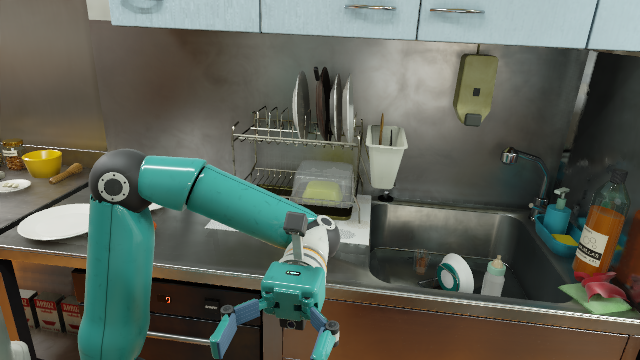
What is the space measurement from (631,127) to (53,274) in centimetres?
242.5

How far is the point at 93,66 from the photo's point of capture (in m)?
1.64

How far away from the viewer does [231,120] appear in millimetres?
1603

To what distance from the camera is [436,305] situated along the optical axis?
1.03 meters

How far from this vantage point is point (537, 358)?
41.06 inches

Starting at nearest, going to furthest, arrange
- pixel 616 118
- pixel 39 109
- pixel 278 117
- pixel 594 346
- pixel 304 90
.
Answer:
1. pixel 594 346
2. pixel 616 118
3. pixel 304 90
4. pixel 278 117
5. pixel 39 109

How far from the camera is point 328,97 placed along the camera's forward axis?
1.48 m

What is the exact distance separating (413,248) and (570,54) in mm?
862

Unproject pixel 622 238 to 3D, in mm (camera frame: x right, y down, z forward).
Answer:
(802, 155, 1094)

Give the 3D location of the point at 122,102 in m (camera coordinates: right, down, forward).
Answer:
(-0.784, -0.308, 1.639)

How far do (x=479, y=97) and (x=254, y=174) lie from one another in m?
0.89

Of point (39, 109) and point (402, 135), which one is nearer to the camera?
point (402, 135)

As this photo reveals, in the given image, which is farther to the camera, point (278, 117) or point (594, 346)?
point (278, 117)

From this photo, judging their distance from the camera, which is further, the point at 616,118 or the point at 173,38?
the point at 173,38

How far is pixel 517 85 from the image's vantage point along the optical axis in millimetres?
1419

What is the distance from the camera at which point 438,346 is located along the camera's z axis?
107.1 centimetres

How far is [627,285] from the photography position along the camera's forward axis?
3.466 ft

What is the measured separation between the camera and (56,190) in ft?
5.05

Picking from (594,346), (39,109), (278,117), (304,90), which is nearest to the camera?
(594,346)

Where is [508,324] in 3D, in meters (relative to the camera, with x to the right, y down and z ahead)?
(0.466, 0.357, 1.020)

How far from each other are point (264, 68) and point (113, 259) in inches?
42.79

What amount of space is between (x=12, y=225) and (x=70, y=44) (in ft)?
2.45

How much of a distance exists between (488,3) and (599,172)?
61.3cm
